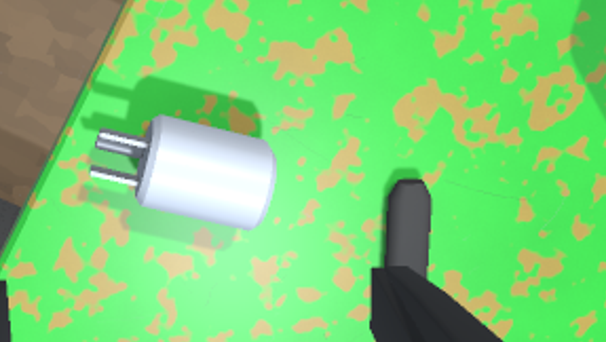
Operator: Range to the spot at <207, 328>? A rough figure will do.
Robot: 302 mm
Operator: Range to the charger located at <195, 172>? A rough figure will do.
Robot: 248 mm
Operator: Range to the spot at <305, 319>? A rough figure will do.
Robot: 309 mm
Operator: Range to the spot at <281, 214>? A rough figure will do.
Robot: 294 mm
Operator: Range to the USB stick located at <408, 226>? A rough figure will do.
Robot: 294 mm
Operator: Range to the spot at <41, 102>? A rough figure will do.
Robot: 992 mm
Operator: Tell me the distance from the viewpoint to the spot at <106, 1>. A rough figure will do.
Robot: 970 mm
Operator: What's the depth to the spot at <600, 26>? A rough figure will do.
Robot: 296 mm
